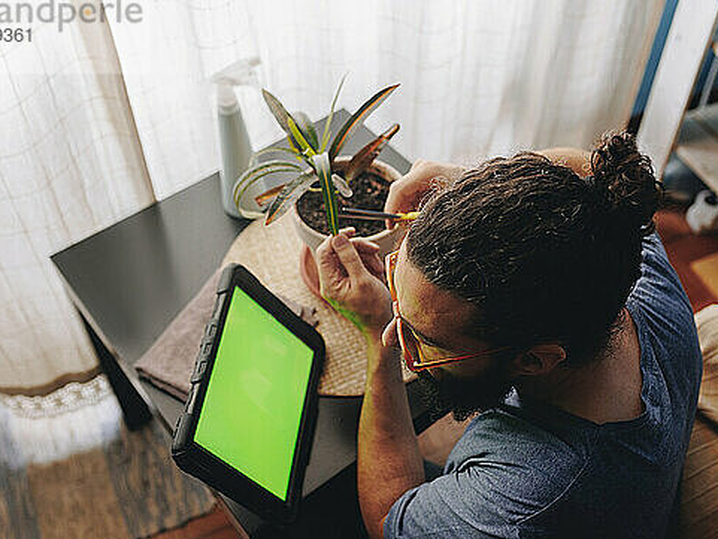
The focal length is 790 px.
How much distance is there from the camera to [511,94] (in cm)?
208

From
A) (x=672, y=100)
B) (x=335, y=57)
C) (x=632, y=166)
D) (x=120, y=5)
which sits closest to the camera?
(x=632, y=166)

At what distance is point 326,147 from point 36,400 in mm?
1003

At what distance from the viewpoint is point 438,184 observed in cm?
107

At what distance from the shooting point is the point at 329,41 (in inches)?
65.3

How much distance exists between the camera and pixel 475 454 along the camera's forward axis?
0.97 meters

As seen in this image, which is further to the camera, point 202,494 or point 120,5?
point 202,494

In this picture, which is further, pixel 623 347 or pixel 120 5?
pixel 120 5

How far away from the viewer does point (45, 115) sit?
138 cm

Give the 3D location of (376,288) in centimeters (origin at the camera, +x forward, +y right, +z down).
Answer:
(107, 2, 3)

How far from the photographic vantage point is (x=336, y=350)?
1.22m

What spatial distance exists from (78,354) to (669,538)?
1.24 metres

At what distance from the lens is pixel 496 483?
36.0 inches

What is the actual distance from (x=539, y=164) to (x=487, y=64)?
1.15m

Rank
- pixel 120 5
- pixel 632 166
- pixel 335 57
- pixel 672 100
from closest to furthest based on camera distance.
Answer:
1. pixel 632 166
2. pixel 120 5
3. pixel 335 57
4. pixel 672 100

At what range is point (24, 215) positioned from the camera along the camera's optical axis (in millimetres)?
1467

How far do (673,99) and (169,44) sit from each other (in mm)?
1316

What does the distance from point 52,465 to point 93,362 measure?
0.25 meters

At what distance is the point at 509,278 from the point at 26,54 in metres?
0.92

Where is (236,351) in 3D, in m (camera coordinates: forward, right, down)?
(1.04, -0.16, 0.11)

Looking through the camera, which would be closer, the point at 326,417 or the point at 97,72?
the point at 326,417

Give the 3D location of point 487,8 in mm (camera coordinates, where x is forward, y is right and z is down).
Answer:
(1793, 294, -598)

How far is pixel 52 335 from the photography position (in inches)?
66.4
